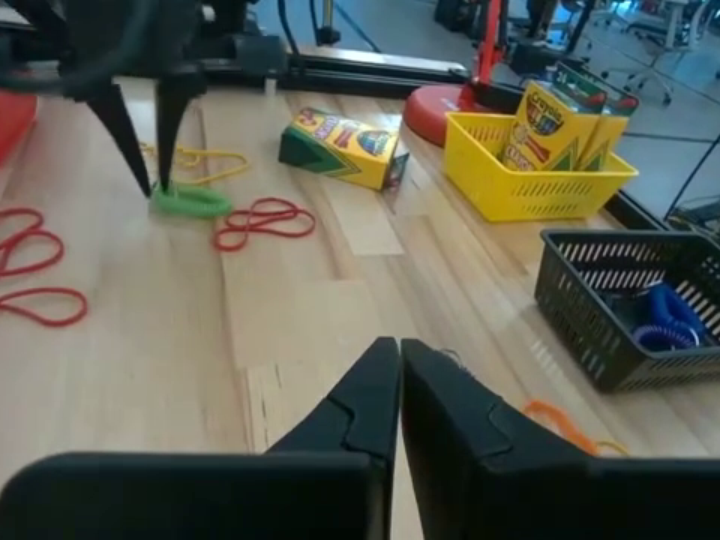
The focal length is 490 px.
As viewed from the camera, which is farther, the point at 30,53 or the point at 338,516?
the point at 30,53

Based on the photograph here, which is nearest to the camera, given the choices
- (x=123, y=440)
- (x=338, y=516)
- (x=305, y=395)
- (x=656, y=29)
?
(x=338, y=516)

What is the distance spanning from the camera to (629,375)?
0.899 feet

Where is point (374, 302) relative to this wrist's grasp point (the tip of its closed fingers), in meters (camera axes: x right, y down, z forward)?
(-0.001, 0.002, 0.212)

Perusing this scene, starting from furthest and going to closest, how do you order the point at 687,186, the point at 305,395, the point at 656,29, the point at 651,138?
the point at 656,29 > the point at 651,138 > the point at 687,186 > the point at 305,395

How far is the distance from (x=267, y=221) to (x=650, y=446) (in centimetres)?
28.6

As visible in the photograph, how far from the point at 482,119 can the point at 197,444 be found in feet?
1.278

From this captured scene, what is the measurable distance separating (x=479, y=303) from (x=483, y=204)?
0.122m

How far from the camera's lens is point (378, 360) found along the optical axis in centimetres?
9.1

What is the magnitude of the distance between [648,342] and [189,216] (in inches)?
13.27

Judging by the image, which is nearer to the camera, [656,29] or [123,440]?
[123,440]

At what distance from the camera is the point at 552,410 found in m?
0.279

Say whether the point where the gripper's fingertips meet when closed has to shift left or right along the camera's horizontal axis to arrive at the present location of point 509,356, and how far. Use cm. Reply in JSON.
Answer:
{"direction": "right", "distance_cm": 8.5}

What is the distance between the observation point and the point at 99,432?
0.217 m

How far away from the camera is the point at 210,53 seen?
30.0 centimetres

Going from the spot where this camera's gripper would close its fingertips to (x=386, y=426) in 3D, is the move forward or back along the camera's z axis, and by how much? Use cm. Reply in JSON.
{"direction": "back", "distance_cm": 4.3}

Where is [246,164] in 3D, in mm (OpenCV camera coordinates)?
(-99, -92, 424)

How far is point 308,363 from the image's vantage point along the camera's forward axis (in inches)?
10.69

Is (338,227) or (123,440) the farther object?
(338,227)

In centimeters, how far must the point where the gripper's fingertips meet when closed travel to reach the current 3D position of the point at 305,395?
15.8

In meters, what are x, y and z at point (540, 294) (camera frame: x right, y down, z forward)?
(0.128, 0.018, 0.344)

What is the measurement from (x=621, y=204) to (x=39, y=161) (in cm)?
51.8

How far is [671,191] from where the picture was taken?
2.805 m

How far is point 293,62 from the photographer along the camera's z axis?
0.605 meters

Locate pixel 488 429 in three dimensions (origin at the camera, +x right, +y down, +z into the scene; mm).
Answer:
(17, 21, 65)

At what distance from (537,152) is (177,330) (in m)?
0.343

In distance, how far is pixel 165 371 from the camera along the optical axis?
0.249 metres
